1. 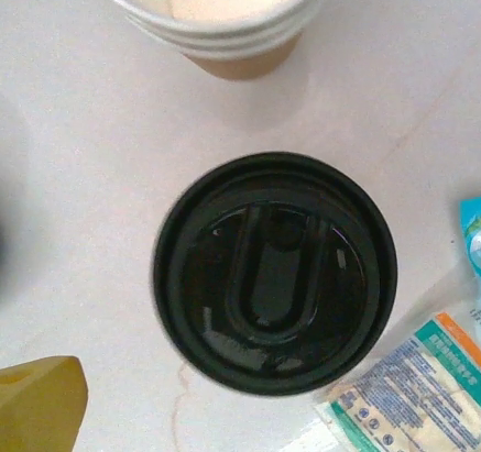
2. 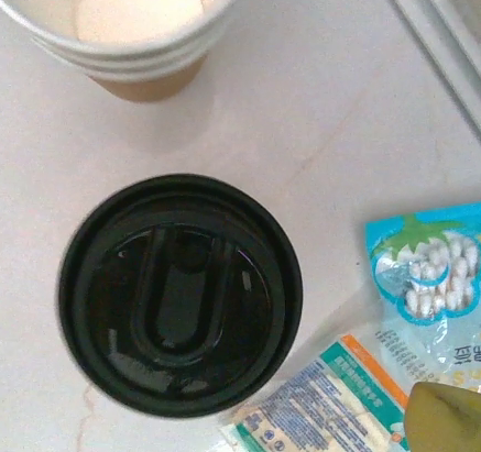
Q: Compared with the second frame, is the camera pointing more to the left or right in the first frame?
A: left
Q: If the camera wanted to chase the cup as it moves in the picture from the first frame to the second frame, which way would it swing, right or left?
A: left
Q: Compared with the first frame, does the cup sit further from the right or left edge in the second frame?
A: right
